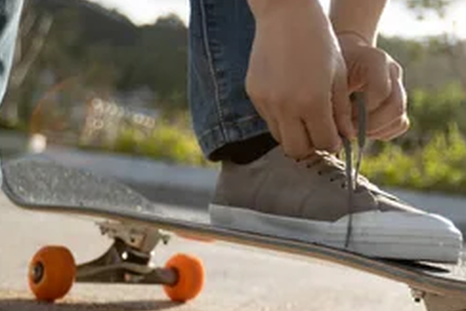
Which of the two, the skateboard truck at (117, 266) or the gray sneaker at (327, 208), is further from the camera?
The skateboard truck.
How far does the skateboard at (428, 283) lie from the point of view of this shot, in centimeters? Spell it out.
Eighty-five centimetres.
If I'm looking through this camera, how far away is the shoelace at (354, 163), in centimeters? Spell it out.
Ninety-nine centimetres.
